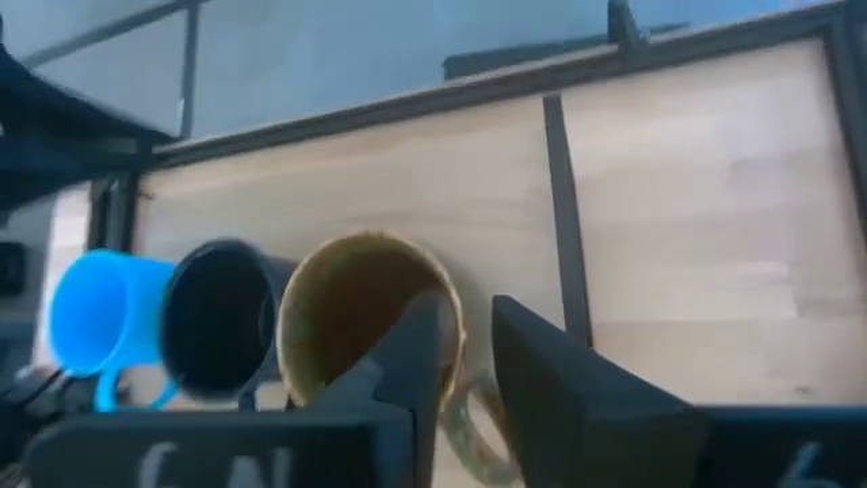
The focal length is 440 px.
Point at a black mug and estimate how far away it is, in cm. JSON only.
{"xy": [226, 283], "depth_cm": 32.1}
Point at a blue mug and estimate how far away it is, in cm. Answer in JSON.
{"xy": [106, 300], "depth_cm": 33.5}
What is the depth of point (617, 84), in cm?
43.7
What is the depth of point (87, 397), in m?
0.557
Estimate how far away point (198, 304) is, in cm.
31.2
